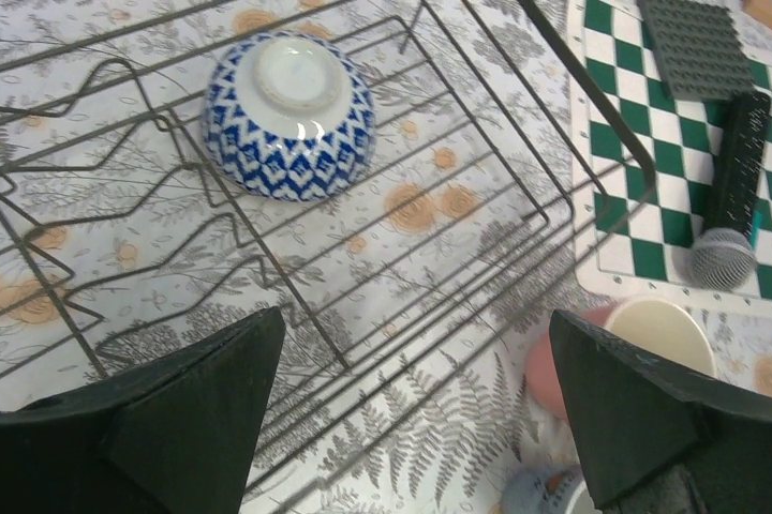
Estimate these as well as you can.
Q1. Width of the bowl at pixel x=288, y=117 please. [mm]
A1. About 104mm.

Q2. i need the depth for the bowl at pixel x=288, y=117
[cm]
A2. About 26.4cm.

